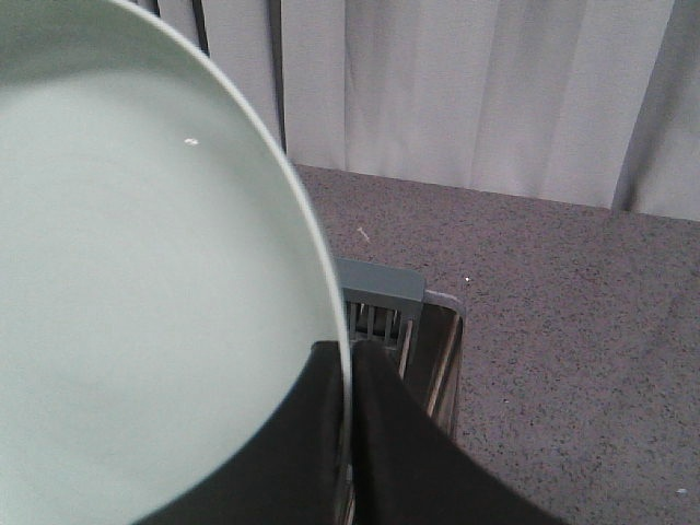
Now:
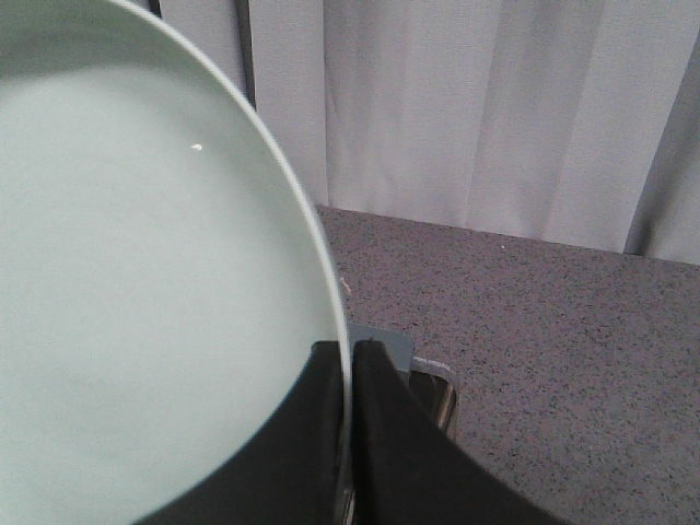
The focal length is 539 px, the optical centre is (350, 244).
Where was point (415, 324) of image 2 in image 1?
[426, 264]
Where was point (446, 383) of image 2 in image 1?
[454, 313]
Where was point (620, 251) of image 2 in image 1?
[608, 206]
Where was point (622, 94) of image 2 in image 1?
[609, 61]
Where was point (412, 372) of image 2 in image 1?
[424, 305]
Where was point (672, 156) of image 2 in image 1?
[653, 119]
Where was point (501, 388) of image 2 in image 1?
[502, 313]
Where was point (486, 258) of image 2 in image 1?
[488, 213]
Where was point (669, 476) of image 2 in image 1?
[647, 381]
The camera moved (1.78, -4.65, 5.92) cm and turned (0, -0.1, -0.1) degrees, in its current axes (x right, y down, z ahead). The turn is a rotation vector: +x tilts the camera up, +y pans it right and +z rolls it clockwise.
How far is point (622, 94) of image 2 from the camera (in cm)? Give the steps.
Match in image 1: (609, 61)
Lens distortion: small
With the camera's turn undone = (609, 61) rotated by (0, 0.1, 0.1) degrees = (610, 61)
Disparity in y = 61 − 94 = -33 px
Pixels from centre = 61 − 244 = -183 px
Depth = (focal length × move down − pixels from centre × move ahead) / disparity = (539 × (-4.65) − (-183) × 5.92) / (-33) = (-2506.35 − (-1083.36)) / (-33) = -1422.99 / (-33) = 43.1 cm
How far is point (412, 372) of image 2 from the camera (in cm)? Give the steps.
Match in image 1: (424, 305)
Lens distortion: small
With the camera's turn undone = (424, 305) rotated by (0, 0.1, 0.1) degrees = (425, 305)
Disparity in y = 305 − 372 = -67 px
Pixels from centre = 305 − 244 = 61 px
Depth = (focal length × move down − pixels from centre × move ahead) / disparity = (539 × (-4.65) − 61 × 5.92) / (-67) = (-2506.35 − 361.12) / (-67) = -2867.47 / (-67) = 42.8 cm
